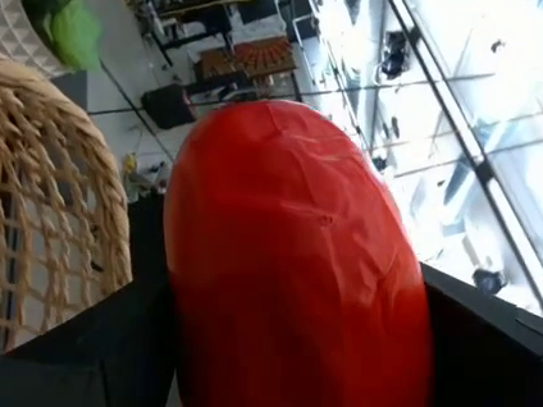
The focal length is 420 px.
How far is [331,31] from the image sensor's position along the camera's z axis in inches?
195.72

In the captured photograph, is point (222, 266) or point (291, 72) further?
point (291, 72)

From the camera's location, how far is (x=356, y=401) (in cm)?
7.2

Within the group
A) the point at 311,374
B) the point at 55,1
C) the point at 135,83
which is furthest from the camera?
the point at 135,83

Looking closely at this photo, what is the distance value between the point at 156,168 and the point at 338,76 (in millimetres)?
2662

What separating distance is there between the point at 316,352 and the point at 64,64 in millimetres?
514

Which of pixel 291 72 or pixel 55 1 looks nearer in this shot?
pixel 55 1

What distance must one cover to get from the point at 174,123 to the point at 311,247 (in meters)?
4.05

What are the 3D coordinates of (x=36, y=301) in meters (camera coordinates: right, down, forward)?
(-0.182, 0.076, 0.314)

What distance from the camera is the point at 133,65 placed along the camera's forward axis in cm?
371.1

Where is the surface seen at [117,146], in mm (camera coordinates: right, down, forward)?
(-1097, -404, 2907)

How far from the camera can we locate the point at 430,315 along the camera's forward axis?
8.7 centimetres

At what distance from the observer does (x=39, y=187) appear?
0.30m

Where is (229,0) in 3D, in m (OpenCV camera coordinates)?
(-0.461, -2.240, 4.546)

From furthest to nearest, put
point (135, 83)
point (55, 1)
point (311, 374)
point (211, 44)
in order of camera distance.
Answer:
1. point (211, 44)
2. point (135, 83)
3. point (55, 1)
4. point (311, 374)

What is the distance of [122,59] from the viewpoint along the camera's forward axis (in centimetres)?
344.6

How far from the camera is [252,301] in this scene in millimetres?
75

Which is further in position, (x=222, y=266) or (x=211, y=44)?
(x=211, y=44)

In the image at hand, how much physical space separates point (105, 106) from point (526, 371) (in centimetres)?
316.4

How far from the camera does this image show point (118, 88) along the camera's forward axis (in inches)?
126.64

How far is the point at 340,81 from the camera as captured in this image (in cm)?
510.2

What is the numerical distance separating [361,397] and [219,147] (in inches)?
2.13

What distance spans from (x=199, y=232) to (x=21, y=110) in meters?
0.24
